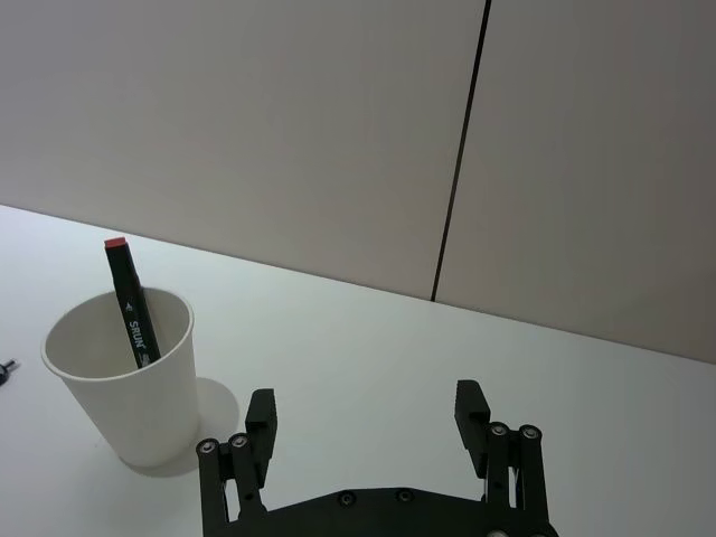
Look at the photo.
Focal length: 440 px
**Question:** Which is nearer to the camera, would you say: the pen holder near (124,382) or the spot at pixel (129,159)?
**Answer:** The pen holder near (124,382).

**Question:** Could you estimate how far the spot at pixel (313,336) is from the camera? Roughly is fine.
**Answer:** 45 cm.

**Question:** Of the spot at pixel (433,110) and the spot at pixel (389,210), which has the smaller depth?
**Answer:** The spot at pixel (433,110).

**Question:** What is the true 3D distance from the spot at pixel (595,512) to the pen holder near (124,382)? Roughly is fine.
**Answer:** 34 cm.

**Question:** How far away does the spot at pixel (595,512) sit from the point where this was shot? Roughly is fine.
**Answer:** 32 cm.

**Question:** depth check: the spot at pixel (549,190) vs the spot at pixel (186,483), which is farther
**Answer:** The spot at pixel (549,190).

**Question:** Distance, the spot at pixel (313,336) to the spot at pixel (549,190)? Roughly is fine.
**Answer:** 27 cm.

